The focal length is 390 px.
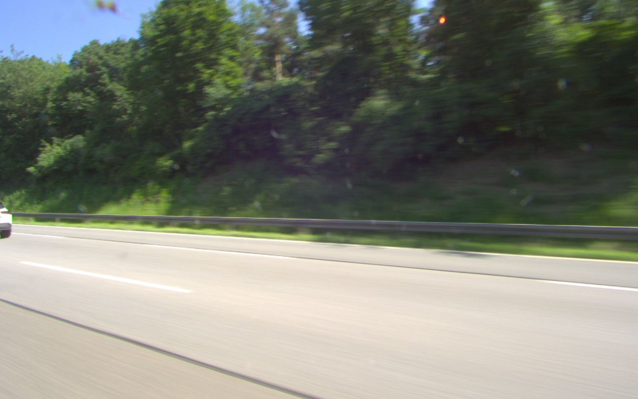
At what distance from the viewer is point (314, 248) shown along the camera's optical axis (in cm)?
1219

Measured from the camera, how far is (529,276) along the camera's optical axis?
25.3ft

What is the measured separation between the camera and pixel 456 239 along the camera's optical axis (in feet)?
47.6

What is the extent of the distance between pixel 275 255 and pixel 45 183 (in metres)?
39.9

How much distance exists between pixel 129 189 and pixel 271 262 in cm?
2529

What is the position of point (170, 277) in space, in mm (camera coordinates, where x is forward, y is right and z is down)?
(7614, -2938, 1481)

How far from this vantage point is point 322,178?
22709 mm

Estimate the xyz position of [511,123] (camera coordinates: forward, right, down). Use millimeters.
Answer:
(17472, 8657, -3293)

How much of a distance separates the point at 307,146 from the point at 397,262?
49.7 feet

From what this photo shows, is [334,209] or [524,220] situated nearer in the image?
[524,220]

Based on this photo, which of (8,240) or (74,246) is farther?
(8,240)

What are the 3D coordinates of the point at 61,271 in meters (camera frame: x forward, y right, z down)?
(8.26, -5.52, 1.49)

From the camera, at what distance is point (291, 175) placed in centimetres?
2402

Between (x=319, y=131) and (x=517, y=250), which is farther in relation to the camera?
(x=319, y=131)

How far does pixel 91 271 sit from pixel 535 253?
36.0 feet

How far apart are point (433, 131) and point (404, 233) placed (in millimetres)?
4903

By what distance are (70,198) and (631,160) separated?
3895cm

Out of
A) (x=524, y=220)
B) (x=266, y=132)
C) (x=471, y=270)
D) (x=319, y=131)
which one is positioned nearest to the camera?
(x=471, y=270)

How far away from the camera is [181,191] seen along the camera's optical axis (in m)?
28.3

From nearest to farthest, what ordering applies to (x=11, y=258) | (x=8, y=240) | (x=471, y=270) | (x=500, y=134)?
(x=471, y=270)
(x=11, y=258)
(x=8, y=240)
(x=500, y=134)

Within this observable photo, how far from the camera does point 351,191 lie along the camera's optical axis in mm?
19093

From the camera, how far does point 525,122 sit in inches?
709

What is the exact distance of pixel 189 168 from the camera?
28751mm
